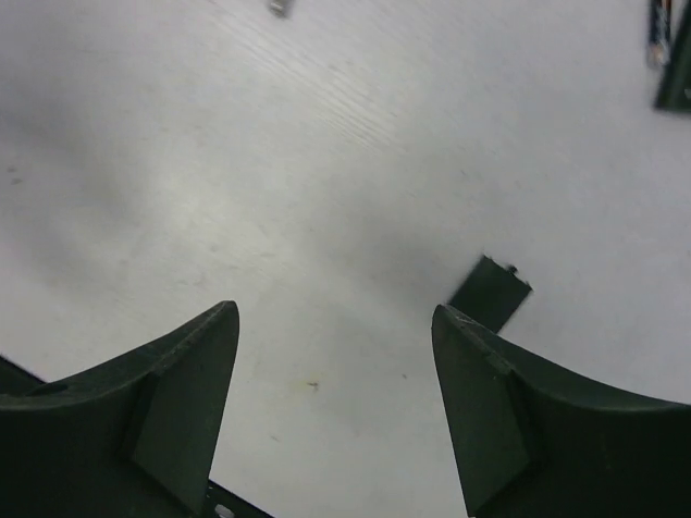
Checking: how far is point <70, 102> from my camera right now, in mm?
253 mm
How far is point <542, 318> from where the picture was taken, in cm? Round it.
28 cm
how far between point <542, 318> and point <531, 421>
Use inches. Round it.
9 in
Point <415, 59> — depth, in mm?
245 mm
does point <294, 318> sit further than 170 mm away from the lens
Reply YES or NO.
YES
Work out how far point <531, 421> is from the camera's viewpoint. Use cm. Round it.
7 cm
